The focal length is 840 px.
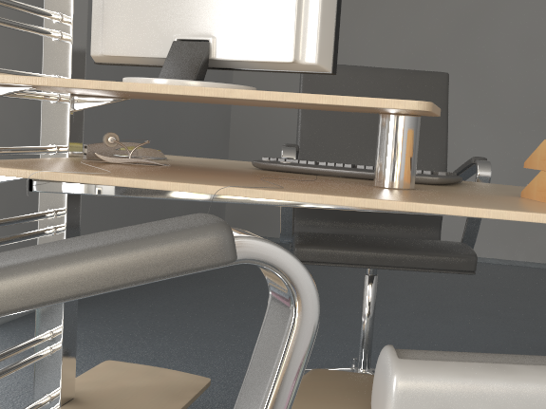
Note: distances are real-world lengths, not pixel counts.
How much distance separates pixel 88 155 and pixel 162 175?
402 millimetres

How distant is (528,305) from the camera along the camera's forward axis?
4.31 metres

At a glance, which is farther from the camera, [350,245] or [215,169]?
[350,245]

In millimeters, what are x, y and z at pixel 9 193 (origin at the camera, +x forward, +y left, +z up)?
(3347, 1023, 43)

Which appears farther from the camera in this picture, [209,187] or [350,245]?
[350,245]

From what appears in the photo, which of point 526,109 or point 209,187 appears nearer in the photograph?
point 209,187

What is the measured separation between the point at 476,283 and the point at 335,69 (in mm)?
3597

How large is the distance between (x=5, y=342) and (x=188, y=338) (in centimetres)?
66

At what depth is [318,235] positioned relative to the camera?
7.47 ft

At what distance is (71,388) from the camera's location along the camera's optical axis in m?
2.07

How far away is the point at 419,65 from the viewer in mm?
5771

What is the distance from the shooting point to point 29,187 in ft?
4.87

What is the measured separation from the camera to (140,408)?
79.9 inches

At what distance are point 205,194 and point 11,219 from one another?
522mm

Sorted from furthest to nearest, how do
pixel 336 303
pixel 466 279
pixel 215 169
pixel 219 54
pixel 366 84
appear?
pixel 466 279, pixel 336 303, pixel 366 84, pixel 215 169, pixel 219 54

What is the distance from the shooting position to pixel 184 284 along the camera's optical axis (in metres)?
4.32

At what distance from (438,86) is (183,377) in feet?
4.04

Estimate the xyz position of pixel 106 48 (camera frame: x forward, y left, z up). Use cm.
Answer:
(166, 32, 30)

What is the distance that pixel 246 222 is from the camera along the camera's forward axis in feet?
20.2

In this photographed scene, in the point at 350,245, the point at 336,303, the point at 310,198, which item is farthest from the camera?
the point at 336,303

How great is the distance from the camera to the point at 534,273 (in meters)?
5.37

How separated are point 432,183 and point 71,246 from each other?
1.46 metres

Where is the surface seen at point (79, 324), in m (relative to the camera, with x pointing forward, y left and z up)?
(3.37, 0.77, -0.48)
